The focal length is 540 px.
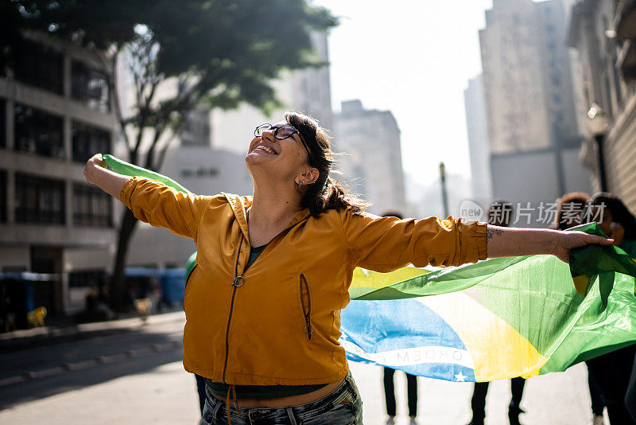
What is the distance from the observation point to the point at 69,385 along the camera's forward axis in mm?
9180

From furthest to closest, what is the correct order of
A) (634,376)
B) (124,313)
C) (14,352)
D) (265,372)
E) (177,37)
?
(124,313), (177,37), (14,352), (634,376), (265,372)

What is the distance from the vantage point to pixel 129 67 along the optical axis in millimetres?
22812

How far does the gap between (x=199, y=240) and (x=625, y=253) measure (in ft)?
6.23

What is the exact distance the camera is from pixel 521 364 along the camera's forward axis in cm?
297

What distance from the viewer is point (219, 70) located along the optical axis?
904 inches

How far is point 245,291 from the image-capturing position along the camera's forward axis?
2.08m

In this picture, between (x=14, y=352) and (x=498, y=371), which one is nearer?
(x=498, y=371)

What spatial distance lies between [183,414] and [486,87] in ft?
190

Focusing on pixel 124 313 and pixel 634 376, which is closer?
pixel 634 376

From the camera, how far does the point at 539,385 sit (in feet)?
23.4

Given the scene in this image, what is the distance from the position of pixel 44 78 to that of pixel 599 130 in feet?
83.3

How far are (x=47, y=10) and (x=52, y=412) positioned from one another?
16.1 metres

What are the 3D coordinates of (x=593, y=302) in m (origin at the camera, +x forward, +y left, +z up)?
(2.81, -1.43, -0.46)

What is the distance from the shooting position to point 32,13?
744 inches

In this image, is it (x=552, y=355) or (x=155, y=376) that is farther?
(x=155, y=376)

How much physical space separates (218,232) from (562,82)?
6178cm

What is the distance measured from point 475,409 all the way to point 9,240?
24.8 m

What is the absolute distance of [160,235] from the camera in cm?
4462

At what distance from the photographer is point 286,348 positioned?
2.04m

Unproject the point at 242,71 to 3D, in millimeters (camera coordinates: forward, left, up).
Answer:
(22844, 3194, 5937)

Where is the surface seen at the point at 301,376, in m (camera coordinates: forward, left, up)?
(2.05, 0.06, -0.62)

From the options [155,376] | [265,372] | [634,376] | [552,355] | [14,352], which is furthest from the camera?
[14,352]
